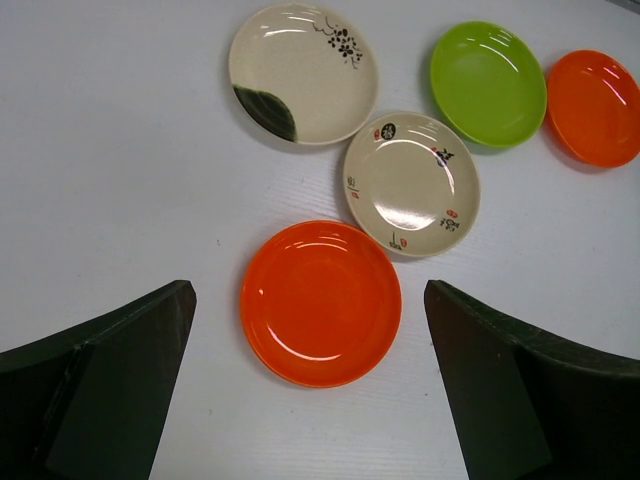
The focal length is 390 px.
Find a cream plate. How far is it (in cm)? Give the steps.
Pixel: (303, 70)
Edge pixels: (230, 74), (377, 74)
Apparent span = 377 − 230 = 147 px
True span ≈ 15.0 cm
Distance = focal length × true span ÷ apparent span = 390 × 15.0 ÷ 147 = 39.8 cm
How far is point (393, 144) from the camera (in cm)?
40.5
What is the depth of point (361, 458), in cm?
35.5
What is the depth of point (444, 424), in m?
0.378
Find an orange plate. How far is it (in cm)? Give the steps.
Pixel: (321, 302)
Edge pixels: (321, 221), (321, 386)
Apparent span = 386 − 221 = 165 px
True span ≈ 14.8 cm
Distance = focal length × true span ÷ apparent span = 390 × 14.8 ÷ 165 = 35.0 cm
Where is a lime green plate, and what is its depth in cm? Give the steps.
Pixel: (487, 79)
Edge pixels: (442, 37), (535, 131)
Apparent span = √((535 − 442)² + (131 − 37)²) = 132 px
True span ≈ 14.7 cm
Distance = focal length × true span ÷ apparent span = 390 × 14.7 ÷ 132 = 43.4 cm
